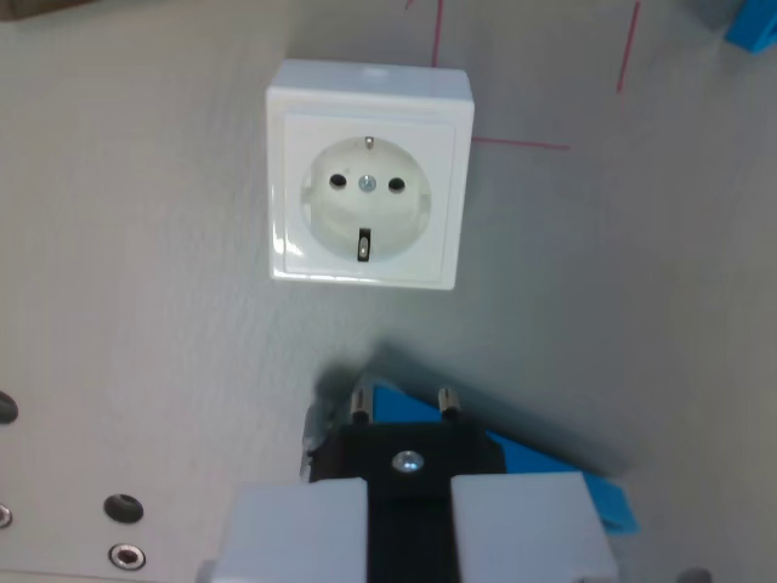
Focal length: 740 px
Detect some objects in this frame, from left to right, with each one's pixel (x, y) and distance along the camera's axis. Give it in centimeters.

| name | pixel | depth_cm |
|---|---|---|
| white power socket | [368, 164] | 23.4 |
| blue plastic part | [391, 405] | 29.6 |

